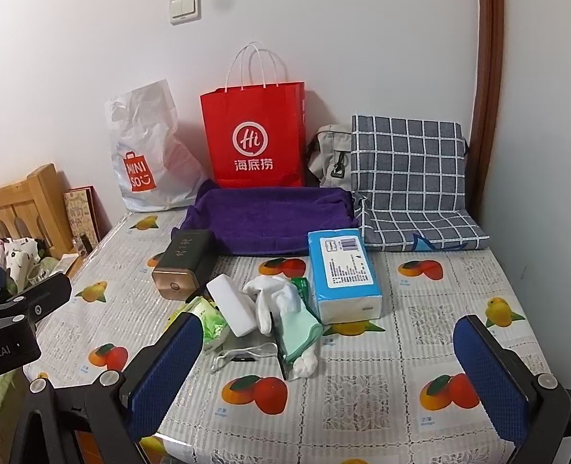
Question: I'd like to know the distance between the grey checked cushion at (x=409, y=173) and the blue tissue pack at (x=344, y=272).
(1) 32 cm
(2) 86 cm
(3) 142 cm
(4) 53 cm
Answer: (1)

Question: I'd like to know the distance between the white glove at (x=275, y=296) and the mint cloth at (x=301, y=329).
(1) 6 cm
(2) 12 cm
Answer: (1)

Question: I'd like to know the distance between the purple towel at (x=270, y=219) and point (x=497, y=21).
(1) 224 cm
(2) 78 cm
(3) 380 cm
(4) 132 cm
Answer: (2)

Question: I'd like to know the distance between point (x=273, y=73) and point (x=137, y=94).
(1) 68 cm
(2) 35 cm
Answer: (2)

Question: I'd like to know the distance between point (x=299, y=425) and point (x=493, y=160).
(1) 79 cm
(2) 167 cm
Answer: (1)

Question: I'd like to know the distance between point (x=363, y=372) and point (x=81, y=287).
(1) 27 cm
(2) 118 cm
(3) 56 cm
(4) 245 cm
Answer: (3)

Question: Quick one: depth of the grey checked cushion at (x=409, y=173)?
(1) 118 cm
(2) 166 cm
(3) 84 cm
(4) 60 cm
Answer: (4)

